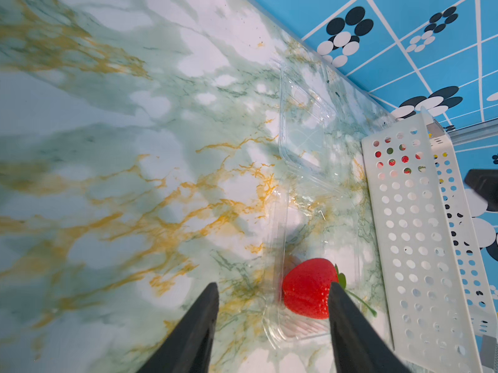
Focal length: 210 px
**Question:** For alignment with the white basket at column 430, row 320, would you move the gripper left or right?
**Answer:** Right, that's it.

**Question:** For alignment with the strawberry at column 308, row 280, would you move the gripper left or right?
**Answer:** Right, that's it.

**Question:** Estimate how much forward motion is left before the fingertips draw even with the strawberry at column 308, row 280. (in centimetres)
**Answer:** 4.5 centimetres or so.

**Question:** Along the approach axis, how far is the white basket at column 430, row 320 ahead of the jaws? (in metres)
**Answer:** 0.075 metres more.

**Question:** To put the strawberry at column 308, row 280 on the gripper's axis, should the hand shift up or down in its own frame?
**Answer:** Shift down.

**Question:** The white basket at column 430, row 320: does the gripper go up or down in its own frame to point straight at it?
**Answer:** Move down.

